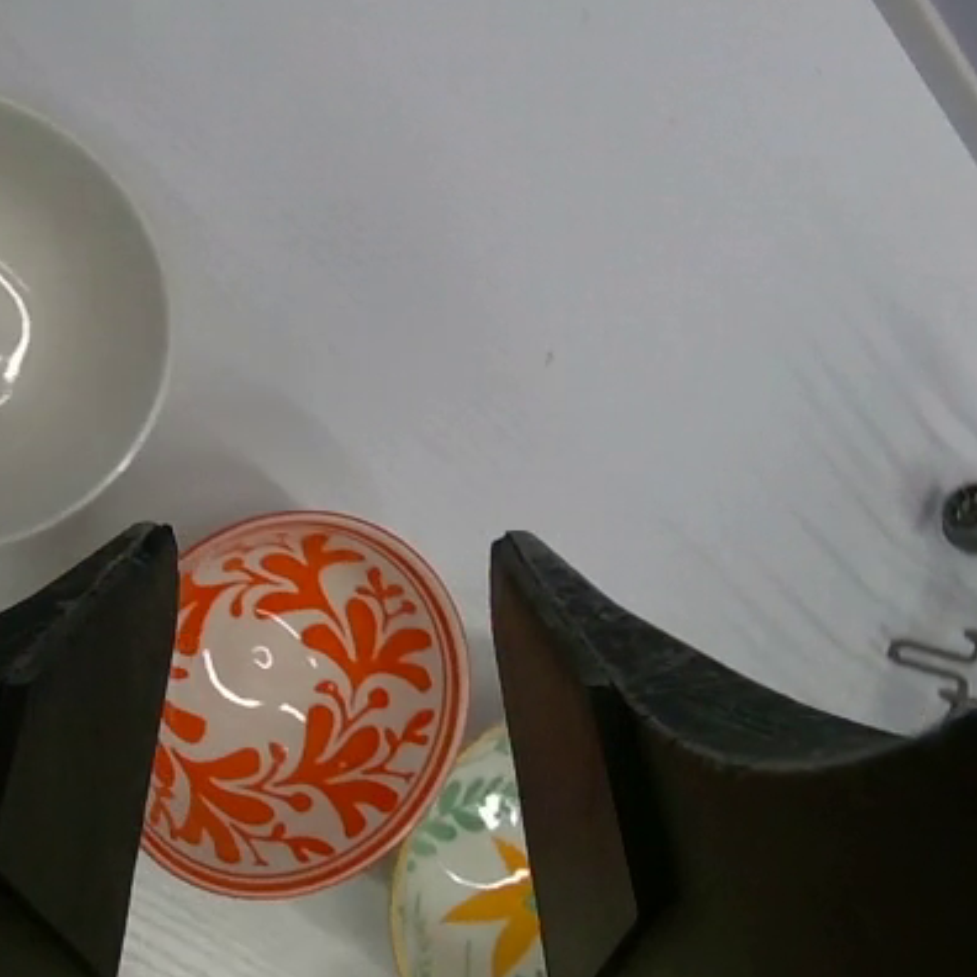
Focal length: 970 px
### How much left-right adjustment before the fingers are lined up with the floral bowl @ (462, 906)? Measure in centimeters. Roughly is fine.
4 centimeters right

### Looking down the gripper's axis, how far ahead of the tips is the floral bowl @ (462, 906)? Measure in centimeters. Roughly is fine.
1 centimeter

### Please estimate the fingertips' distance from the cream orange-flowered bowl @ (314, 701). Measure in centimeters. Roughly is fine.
19 centimeters

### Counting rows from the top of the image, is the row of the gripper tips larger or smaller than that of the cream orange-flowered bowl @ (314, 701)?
smaller

